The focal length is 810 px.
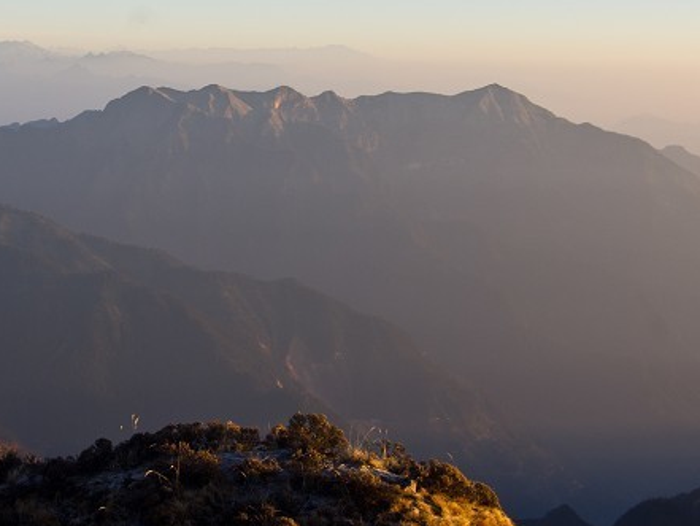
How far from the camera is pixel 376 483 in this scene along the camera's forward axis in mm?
17407

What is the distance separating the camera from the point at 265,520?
15.7 metres

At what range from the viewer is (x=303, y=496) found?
17.3 meters

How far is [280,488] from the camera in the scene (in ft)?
57.0

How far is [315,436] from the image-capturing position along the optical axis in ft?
72.3

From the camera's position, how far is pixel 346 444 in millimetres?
22291

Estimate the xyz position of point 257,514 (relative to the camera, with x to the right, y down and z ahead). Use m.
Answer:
(-1.87, 4.88, 16.00)

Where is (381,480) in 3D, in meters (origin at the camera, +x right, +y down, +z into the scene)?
(0.56, 4.71, 18.34)

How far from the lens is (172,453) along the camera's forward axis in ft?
62.4

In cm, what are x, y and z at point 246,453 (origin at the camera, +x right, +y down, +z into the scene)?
(-263, 469, 2009)

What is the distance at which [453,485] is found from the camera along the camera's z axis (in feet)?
63.8

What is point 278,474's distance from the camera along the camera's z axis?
18.0 meters
